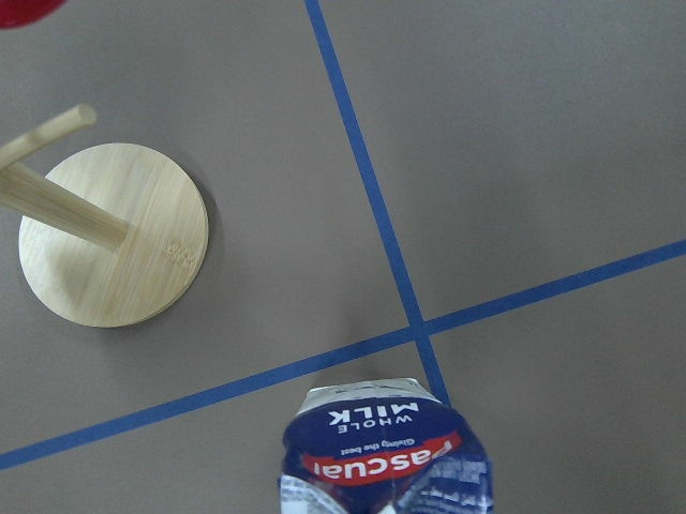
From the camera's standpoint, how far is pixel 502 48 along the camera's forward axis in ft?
1.216

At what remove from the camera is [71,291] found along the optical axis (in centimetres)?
33.2

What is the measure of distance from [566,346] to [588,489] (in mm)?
93

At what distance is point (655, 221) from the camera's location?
1.147 feet

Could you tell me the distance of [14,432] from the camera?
0.330 m

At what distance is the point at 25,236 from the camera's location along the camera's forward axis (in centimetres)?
33.8

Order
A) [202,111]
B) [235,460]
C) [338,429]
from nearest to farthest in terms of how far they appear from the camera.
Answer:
[338,429], [235,460], [202,111]

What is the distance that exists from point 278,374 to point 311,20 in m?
0.261

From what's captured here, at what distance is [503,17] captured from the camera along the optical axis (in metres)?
0.375

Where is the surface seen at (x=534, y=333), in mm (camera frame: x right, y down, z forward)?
(129, 50, 339)

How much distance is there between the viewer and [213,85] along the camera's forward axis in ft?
1.207

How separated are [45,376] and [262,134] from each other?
223 mm

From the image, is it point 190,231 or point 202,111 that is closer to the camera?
point 190,231

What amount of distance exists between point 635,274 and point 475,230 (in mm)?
113

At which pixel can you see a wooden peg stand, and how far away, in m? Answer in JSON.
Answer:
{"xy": [113, 235], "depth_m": 0.321}

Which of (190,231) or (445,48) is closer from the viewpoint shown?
(190,231)

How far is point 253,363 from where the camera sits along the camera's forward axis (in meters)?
0.337

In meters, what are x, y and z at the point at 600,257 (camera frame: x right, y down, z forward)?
(0.179, -0.002, 0.346)
